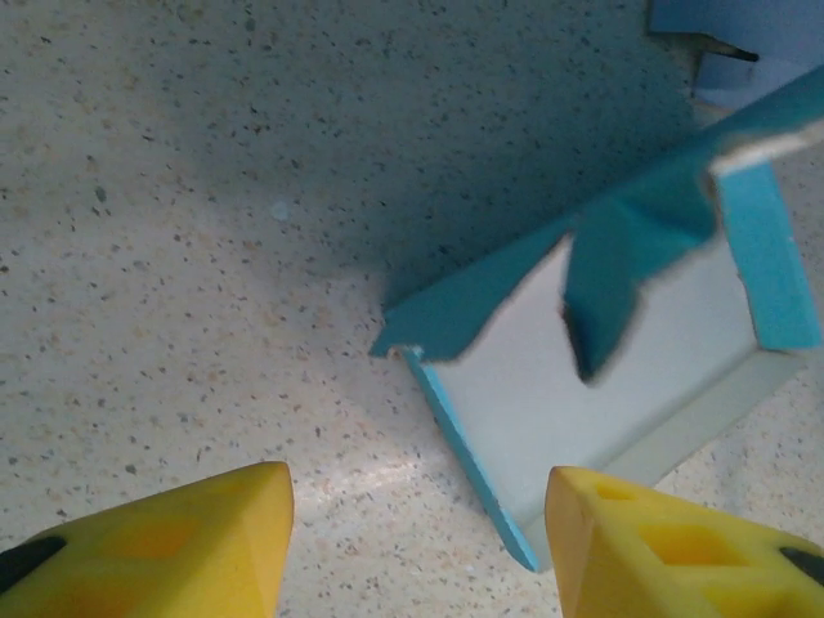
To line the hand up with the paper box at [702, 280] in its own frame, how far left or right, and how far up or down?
157mm right; 39mm down
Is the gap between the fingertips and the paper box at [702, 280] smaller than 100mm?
no
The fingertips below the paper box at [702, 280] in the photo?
yes
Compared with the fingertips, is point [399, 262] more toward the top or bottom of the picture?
top
